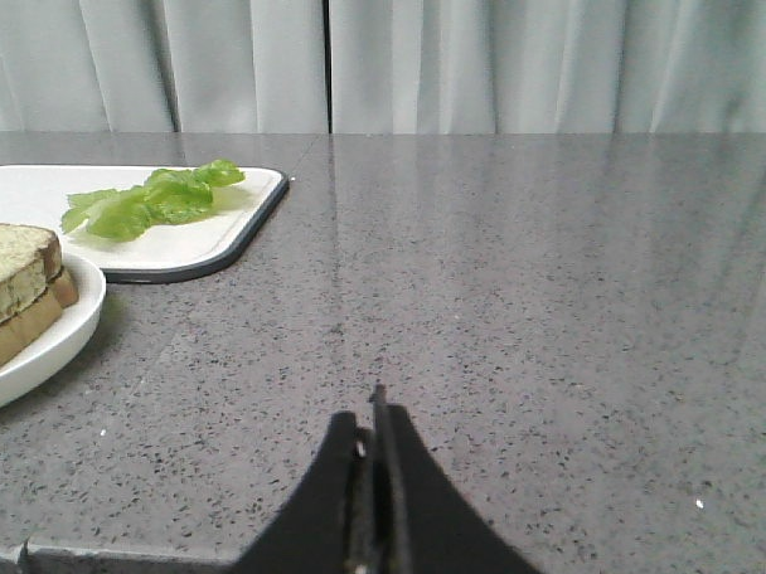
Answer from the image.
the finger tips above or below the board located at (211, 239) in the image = Below
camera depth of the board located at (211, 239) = 430mm
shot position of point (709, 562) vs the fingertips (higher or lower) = Lower
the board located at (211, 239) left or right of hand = Left
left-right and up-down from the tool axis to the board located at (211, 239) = Left: 108mm and down: 49mm
